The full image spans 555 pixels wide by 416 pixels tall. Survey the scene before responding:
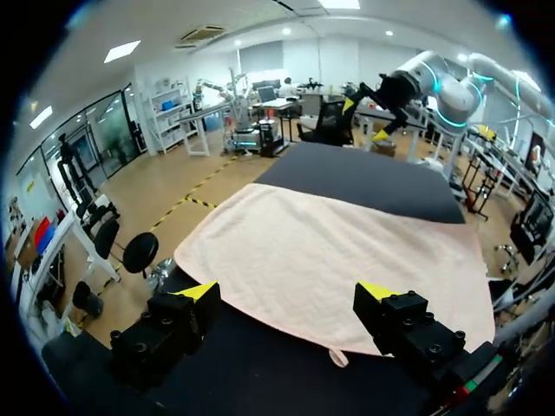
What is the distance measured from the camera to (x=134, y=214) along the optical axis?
1553 mm

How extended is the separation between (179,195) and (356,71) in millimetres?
3707

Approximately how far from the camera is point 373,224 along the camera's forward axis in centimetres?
37.5

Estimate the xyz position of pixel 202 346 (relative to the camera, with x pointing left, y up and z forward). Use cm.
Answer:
(13.0, -21.1, 21.6)

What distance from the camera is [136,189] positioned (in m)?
1.942

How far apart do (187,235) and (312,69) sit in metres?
3.814

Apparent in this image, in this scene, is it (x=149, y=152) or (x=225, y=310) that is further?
(x=149, y=152)

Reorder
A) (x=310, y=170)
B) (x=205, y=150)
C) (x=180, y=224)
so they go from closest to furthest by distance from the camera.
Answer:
(x=310, y=170)
(x=180, y=224)
(x=205, y=150)

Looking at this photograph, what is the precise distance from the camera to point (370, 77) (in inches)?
99.35

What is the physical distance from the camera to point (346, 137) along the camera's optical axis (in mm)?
1605

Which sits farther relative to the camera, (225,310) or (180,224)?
(180,224)

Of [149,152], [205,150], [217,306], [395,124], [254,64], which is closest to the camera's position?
[217,306]

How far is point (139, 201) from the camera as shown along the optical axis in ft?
5.665

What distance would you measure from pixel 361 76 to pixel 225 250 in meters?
3.887

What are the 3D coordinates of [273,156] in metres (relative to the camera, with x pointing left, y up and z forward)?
(0.132, 0.721, 2.213)

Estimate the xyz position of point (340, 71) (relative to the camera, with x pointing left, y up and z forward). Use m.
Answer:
(-1.109, 2.827, 2.700)

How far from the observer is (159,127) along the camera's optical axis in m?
2.392

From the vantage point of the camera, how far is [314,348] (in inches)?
8.38

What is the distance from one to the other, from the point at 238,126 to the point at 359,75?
8.472 feet

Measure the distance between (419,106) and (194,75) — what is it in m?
4.456

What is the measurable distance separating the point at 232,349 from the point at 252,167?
1.990 metres

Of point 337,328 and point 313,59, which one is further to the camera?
point 313,59

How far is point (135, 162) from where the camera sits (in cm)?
270.7
